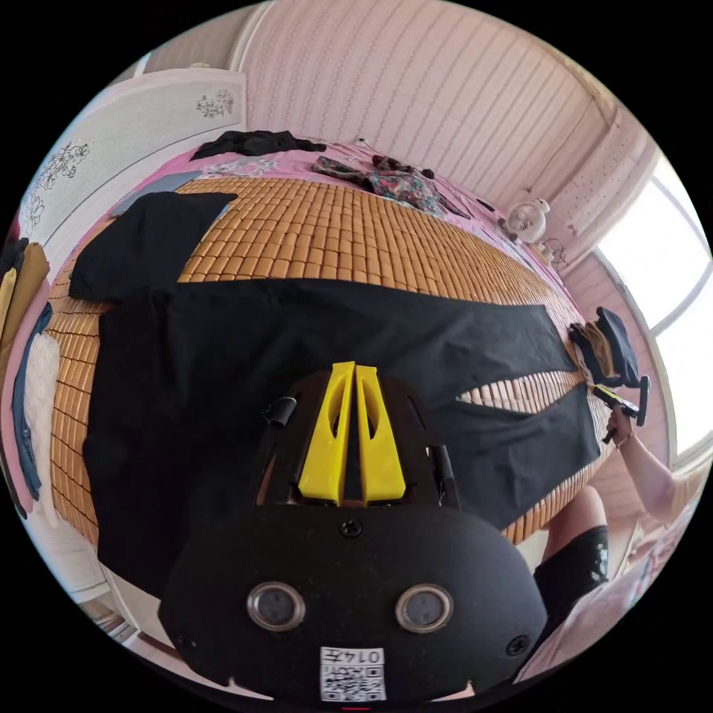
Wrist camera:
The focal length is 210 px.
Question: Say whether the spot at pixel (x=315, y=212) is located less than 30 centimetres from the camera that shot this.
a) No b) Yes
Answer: a

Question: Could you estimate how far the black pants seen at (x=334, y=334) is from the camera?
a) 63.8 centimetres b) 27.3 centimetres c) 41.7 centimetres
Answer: b

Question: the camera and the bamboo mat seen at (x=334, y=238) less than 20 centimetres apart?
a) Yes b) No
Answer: b

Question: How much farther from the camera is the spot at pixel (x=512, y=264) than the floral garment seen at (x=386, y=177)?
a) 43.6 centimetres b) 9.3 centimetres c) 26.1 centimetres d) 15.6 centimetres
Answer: d

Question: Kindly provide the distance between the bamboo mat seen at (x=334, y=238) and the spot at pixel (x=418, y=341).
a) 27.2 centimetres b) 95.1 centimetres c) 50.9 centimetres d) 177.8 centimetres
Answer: a

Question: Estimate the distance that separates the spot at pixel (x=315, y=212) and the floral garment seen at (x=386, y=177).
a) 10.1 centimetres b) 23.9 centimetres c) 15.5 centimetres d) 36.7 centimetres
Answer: d

